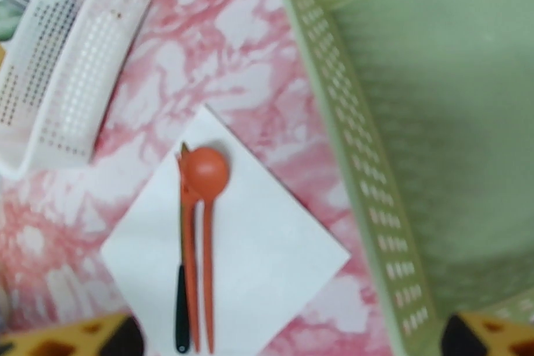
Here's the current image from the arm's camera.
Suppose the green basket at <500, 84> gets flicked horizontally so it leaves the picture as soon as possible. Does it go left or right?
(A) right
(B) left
(A) right
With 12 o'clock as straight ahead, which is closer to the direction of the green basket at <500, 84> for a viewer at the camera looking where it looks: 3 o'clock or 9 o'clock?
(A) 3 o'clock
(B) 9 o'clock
(A) 3 o'clock
